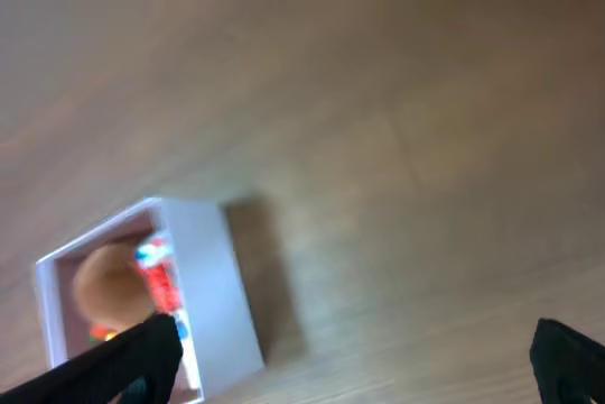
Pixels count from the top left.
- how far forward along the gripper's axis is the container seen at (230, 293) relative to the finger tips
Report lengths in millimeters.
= 237
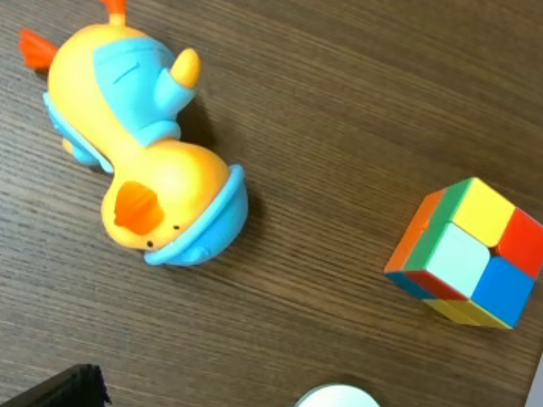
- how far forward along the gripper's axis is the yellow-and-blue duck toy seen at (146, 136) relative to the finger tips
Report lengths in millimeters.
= 113
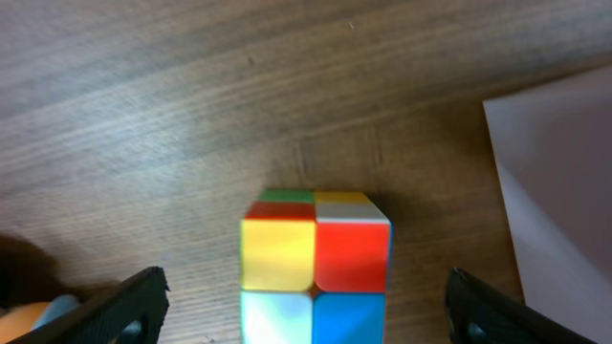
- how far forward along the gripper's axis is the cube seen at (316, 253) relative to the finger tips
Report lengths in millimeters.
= 11
